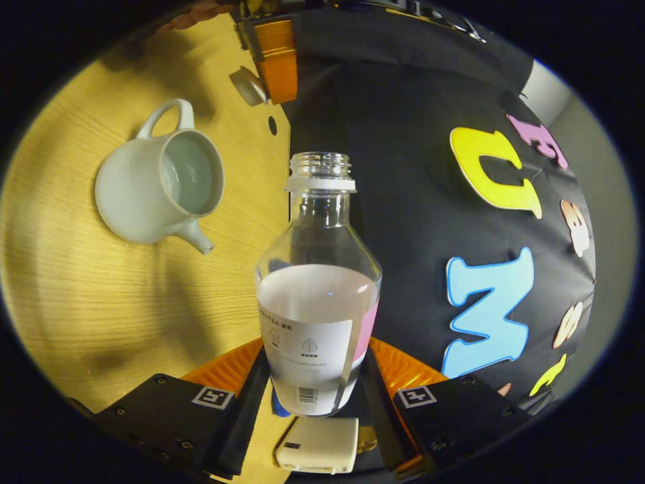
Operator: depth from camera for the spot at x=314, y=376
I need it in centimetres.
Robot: In camera coordinates, the spot at x=314, y=376 has a depth of 8.0 cm.
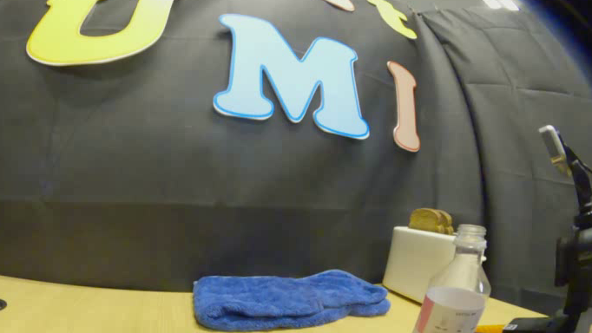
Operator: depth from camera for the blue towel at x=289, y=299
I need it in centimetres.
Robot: In camera coordinates, the blue towel at x=289, y=299 has a depth of 39.7 cm.
